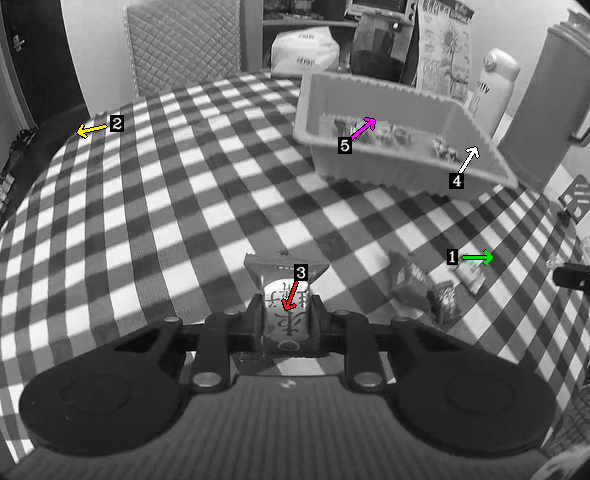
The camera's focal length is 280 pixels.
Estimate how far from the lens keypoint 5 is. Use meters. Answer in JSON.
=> {"result_m": 0.397}
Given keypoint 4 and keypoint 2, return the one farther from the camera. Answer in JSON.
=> {"result": "keypoint 2"}
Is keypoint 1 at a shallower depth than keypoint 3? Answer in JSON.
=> {"result": false}
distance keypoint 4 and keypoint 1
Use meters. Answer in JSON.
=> {"result_m": 0.164}
